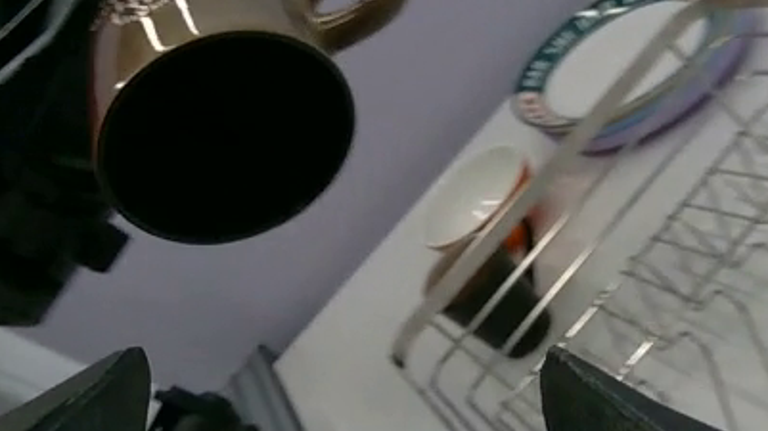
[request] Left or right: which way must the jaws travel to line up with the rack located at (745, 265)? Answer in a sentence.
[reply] Relative to the end effector, the rack located at (745, 265) falls on the right.
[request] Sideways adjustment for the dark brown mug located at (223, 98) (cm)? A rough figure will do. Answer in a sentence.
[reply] Laterally, the dark brown mug located at (223, 98) lies away from the gripper tips by 3cm to the left.
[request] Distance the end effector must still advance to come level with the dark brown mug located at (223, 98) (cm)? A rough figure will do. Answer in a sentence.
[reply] The gripper's remaining advance to be level with the dark brown mug located at (223, 98) is 7cm.
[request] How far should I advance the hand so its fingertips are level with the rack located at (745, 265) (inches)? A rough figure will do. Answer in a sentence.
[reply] The remaining forward travel before the fingers are even with the rack located at (745, 265) is 8in.
